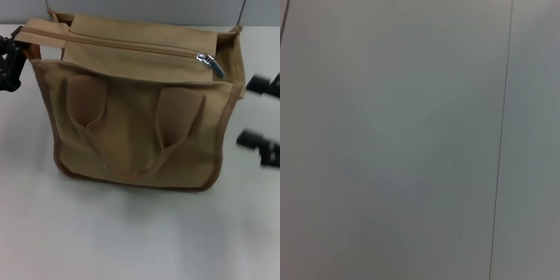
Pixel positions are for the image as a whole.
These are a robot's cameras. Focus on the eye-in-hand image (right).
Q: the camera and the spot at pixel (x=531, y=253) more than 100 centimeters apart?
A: no
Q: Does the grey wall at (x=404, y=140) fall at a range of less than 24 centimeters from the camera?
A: no
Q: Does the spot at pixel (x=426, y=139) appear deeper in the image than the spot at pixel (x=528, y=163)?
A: no
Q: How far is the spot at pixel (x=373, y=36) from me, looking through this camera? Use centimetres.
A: 46.6 centimeters
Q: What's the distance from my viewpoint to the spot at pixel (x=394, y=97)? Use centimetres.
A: 48.0 centimeters
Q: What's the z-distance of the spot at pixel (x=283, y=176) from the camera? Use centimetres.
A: 37.8 centimeters
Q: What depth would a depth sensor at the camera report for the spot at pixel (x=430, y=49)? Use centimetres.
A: 53.0 centimeters
